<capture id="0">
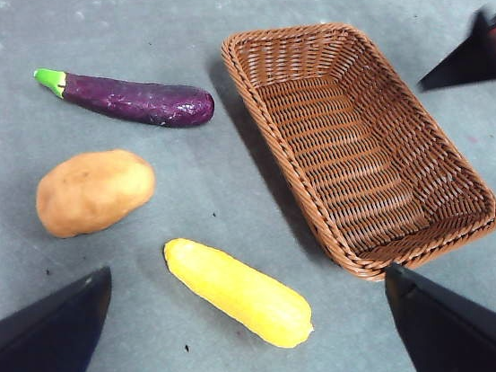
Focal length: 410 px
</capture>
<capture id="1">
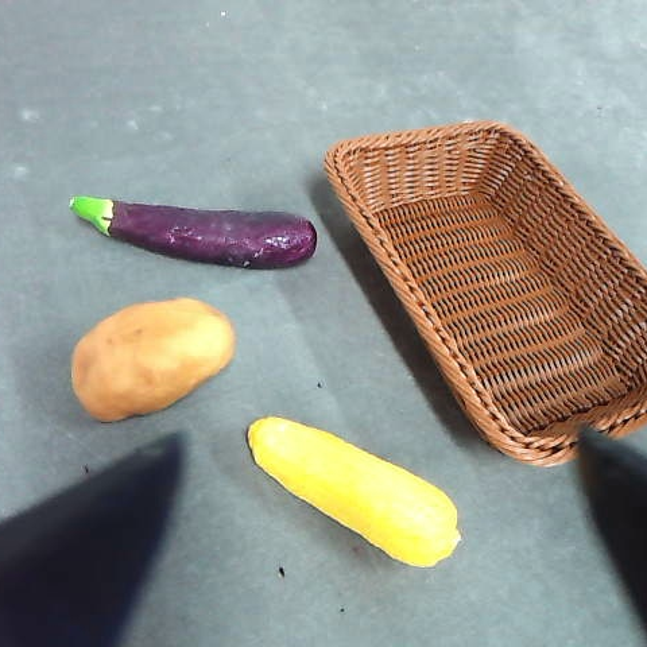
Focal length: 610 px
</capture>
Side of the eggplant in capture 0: left.
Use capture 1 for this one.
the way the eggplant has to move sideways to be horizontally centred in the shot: right.
